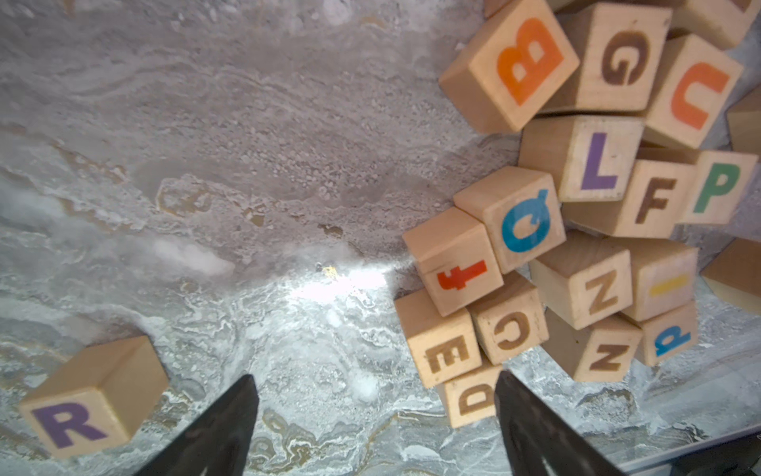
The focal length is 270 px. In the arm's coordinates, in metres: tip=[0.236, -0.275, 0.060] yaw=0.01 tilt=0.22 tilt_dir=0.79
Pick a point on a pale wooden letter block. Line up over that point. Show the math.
Pale wooden letter block: pixel (85, 412)
Where the gripper would land: (363, 306)
Gap right in the picture ≈ -0.111 m
Gap up in the picture ≈ -0.016 m
Picture right, in the arm's axes = (cos(yaw), sin(yaw)) = (cos(0.01), sin(0.01)) = (1.000, 0.010)
Picture up, in the arm's axes = (-sin(yaw), cos(yaw)) = (-0.010, 1.000)
Move = gap right × picture right + gap up × picture up = -0.111 × (1.000, 0.010) + (-0.016) × (-0.010, 1.000) = (-0.111, -0.017) m
Target = tip + move = (0.236, -0.275) + (-0.111, -0.017) = (0.125, -0.292) m
Distance to move = √((-0.111)² + (-0.017)²) = 0.112 m
Lined up to begin with (within 0.02 m)? 0.112 ≥ 0.02, so no
